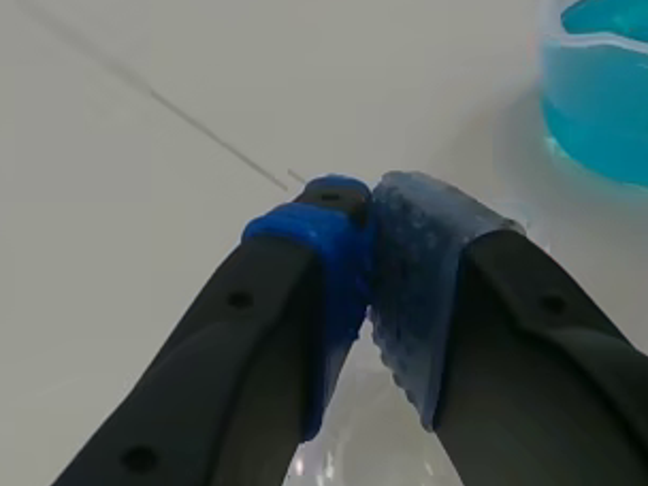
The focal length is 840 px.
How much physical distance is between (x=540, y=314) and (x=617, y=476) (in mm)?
18

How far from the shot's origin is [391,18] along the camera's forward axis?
36.8cm

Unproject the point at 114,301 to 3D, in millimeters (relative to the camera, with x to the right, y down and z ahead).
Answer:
(-81, 22, 324)

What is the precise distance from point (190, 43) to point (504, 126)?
0.148m

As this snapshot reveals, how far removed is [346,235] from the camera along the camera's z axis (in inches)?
4.04

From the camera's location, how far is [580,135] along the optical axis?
11.61 inches

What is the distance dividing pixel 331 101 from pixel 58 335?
0.476ft

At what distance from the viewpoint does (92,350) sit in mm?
315

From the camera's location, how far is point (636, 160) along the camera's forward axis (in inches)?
11.55

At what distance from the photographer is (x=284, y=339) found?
0.276ft

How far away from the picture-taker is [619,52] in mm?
245

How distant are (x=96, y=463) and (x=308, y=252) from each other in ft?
0.126

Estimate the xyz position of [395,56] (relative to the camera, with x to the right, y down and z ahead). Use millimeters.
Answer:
(31, -81, 358)

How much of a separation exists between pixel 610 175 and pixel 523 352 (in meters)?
0.248

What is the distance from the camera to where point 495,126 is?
1.091 feet

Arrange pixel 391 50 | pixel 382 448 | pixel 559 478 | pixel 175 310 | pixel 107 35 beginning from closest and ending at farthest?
pixel 559 478
pixel 382 448
pixel 175 310
pixel 391 50
pixel 107 35

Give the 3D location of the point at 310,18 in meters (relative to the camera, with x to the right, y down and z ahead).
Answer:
(-0.006, -0.103, 0.376)

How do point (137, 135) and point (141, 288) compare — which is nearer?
point (141, 288)

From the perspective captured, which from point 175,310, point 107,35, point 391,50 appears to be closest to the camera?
point 175,310

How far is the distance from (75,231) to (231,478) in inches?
11.48

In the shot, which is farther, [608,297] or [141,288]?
[141,288]

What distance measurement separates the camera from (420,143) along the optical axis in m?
0.335

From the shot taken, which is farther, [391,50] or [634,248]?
[391,50]
